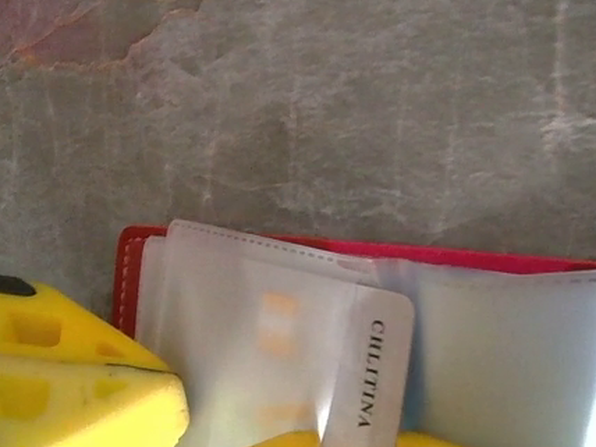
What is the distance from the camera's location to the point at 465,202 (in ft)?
0.292

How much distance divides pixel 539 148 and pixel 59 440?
0.087 meters

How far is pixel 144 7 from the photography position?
0.453 feet

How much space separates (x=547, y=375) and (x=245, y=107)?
7.9 cm

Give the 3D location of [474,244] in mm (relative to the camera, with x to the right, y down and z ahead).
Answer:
(29, 3, 88)

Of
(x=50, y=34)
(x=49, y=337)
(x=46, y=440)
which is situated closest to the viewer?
(x=46, y=440)

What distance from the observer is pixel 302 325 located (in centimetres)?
9.5

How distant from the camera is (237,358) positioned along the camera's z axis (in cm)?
10.5

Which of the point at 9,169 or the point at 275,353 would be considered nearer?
the point at 275,353

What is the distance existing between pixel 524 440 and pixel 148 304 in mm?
84

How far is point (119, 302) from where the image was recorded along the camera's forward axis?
135mm

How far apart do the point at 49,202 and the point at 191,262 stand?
65 millimetres

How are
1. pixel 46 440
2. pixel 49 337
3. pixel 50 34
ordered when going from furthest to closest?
1. pixel 50 34
2. pixel 49 337
3. pixel 46 440

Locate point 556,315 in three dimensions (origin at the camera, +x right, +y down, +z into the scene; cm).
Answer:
(3.7, 1.3, 7.3)

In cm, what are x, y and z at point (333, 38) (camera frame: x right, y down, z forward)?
(0.7, -3.5, 10.6)

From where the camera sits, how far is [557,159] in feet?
0.264

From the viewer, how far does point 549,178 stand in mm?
81

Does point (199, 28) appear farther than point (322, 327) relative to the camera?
Yes

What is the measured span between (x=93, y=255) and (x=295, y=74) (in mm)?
74

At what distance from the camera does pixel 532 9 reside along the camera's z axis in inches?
3.31

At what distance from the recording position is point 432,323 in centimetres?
8.4

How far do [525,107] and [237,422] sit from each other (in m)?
0.076

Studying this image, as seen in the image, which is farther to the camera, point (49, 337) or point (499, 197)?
point (49, 337)
